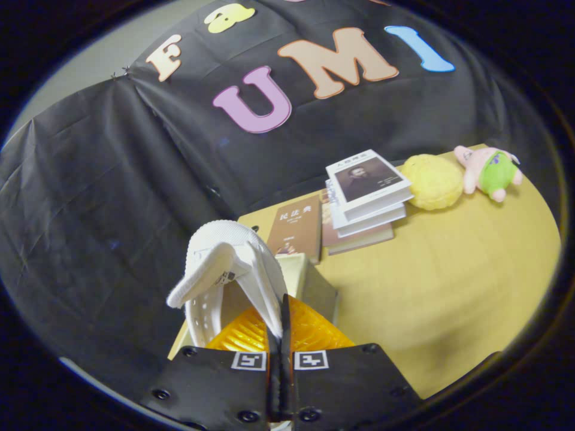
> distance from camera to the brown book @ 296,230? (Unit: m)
Roughly 0.554 m from the viewpoint.
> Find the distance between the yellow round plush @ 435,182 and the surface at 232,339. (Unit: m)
The distance is about 0.483 m.
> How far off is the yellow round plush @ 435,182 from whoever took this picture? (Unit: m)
I'd say 0.348 m.
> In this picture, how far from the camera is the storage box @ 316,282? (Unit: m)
0.275 m.
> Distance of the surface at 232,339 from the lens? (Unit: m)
Depth: 0.080 m.
